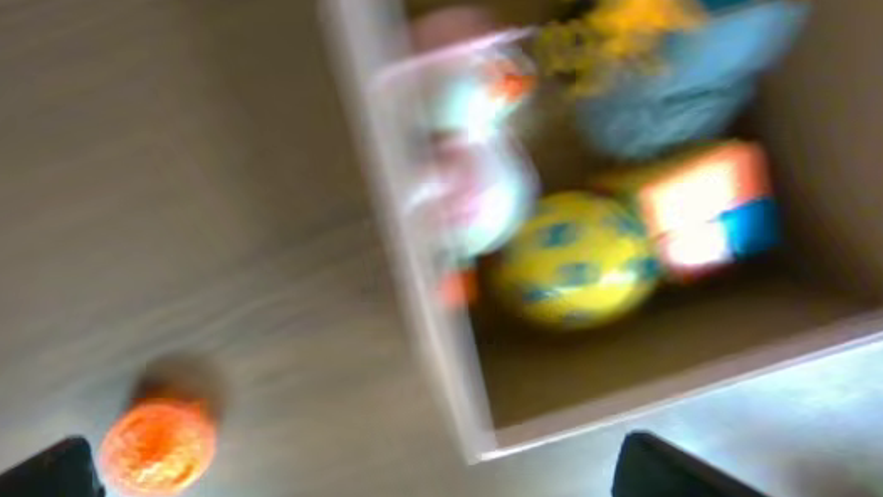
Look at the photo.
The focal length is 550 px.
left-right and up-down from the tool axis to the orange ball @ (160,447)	left 10.4cm; down 13.2cm
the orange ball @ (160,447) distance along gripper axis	14.0cm
